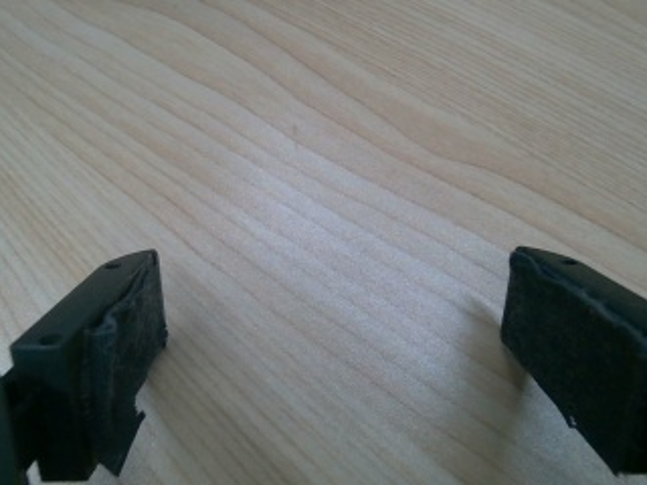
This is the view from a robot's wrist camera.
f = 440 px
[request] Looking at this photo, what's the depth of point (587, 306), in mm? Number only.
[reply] 69
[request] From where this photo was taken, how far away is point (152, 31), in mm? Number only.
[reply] 153
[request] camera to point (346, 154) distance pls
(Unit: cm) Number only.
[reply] 13.0
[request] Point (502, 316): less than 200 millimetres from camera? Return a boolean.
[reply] true
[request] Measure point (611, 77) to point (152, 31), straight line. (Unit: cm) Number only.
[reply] 15.9
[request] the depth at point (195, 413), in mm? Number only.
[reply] 94
